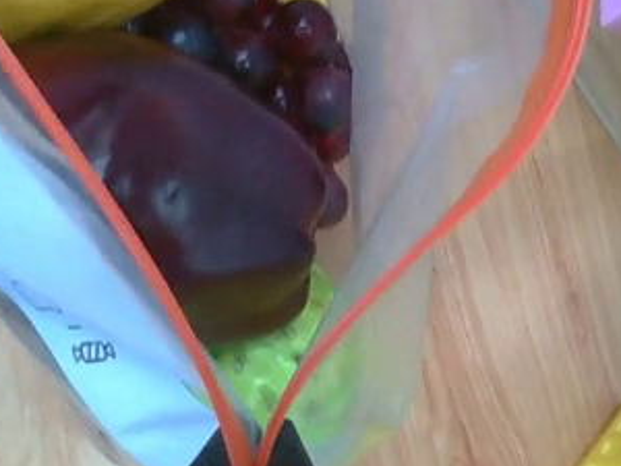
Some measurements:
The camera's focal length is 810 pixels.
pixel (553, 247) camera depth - 39.7 centimetres
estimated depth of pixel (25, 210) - 13.8 centimetres
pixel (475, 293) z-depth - 38.1 centimetres
